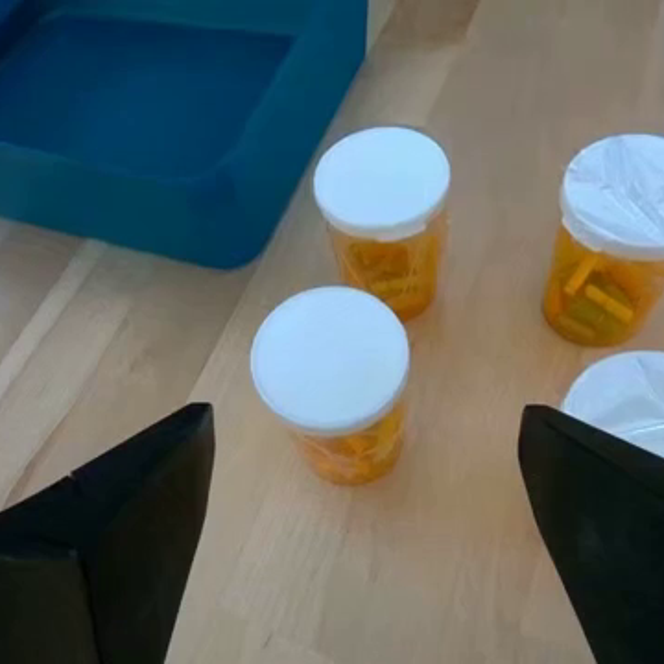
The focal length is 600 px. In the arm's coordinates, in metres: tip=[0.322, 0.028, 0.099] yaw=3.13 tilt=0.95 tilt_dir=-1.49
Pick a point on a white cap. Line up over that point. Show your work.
White cap: pixel (331, 351)
Where the gripper would land: (382, 575)
Error right in the picture ≈ -0.010 m
Error up in the picture ≈ 0.046 m
Picture right, in the arm's axes = (cos(yaw), sin(yaw)) = (cos(3.13), sin(3.13)) = (-1.000, 0.012)
Picture up, in the arm's axes = (-sin(yaw), cos(yaw)) = (-0.012, -1.000)
Move = error right × picture right + error up × picture up = -0.010 × (-1.000, 0.012) + 0.046 × (-0.012, -1.000) = (0.009, -0.046) m
New position = tip + move = (0.322, 0.028) + (0.009, -0.046) = (0.331, -0.018) m
Distance to move = √(0.009² + (-0.046)²) = 0.047 m
Lined up already (within 0.02 m)? 0.047 ≥ 0.02, so no
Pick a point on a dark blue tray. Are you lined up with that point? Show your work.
Dark blue tray: pixel (113, 120)
Where the gripper would land: (382, 575)
Error right in the picture ≈ -0.138 m
Error up in the picture ≈ 0.251 m
Picture right, in the arm's axes = (cos(yaw), sin(yaw)) = (cos(3.13), sin(3.13)) = (-1.000, 0.012)
Picture up, in the arm's axes = (-sin(yaw), cos(yaw)) = (-0.012, -1.000)
Move = error right × picture right + error up × picture up = -0.138 × (-1.000, 0.012) + 0.251 × (-0.012, -1.000) = (0.135, -0.253) m
New position = tip + move = (0.322, 0.028) + (0.135, -0.253) = (0.457, -0.225) m
Distance to move = √(0.135² + (-0.253)²) = 0.287 m
Lined up (within 0.02 m)? 0.287 ≥ 0.02, so no
